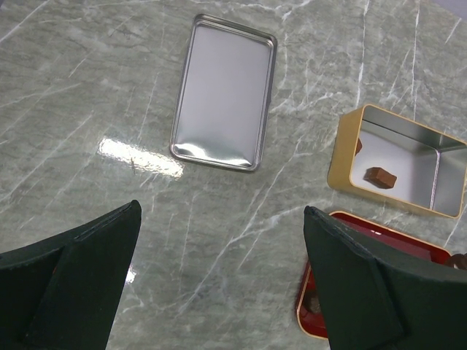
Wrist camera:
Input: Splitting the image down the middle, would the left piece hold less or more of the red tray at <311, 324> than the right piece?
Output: less
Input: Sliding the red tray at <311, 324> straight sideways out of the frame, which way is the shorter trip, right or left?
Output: right
